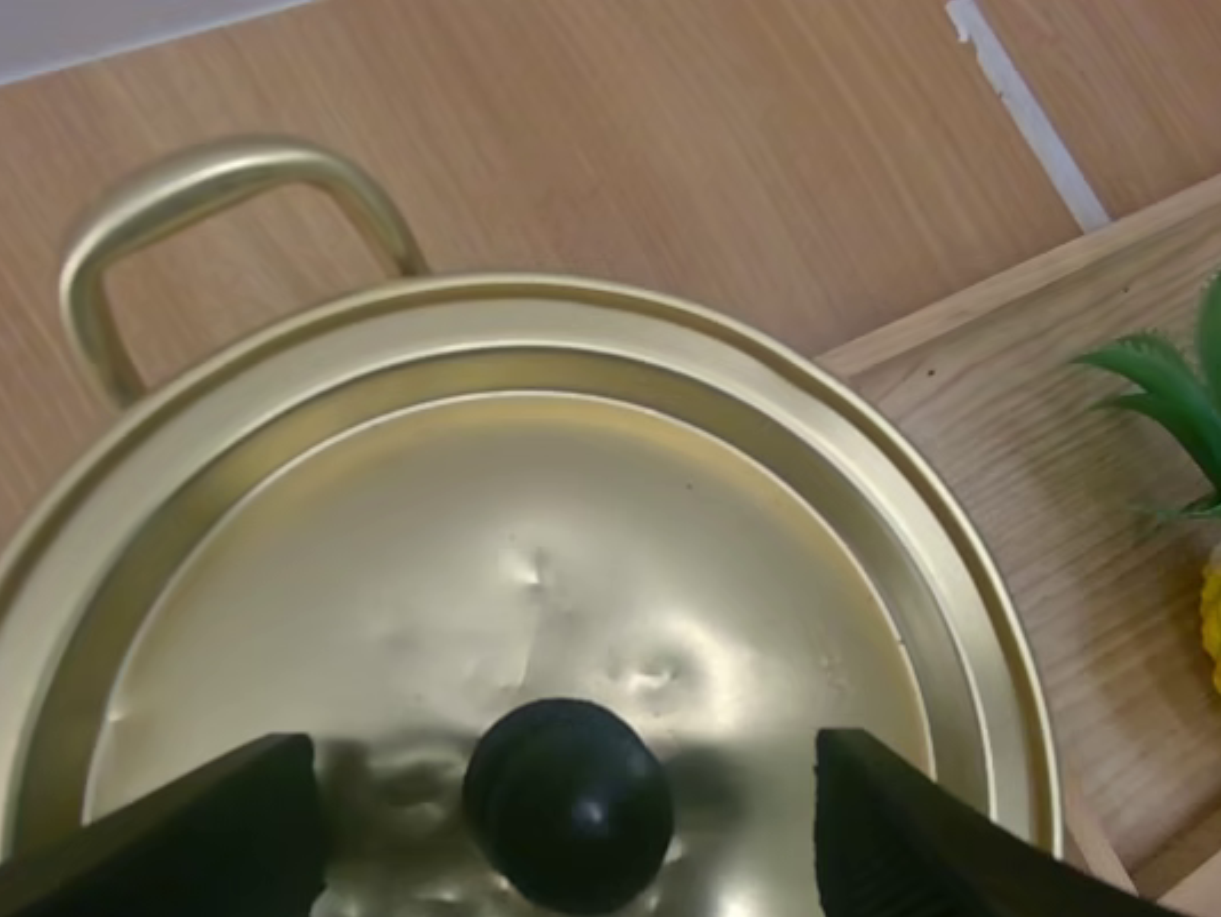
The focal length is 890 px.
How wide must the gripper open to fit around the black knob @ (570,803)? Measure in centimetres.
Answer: 2.9 centimetres
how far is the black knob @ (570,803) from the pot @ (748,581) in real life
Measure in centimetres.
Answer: 5.7 centimetres
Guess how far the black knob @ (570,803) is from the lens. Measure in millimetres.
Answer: 108 millimetres
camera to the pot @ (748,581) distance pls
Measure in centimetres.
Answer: 15.2 centimetres
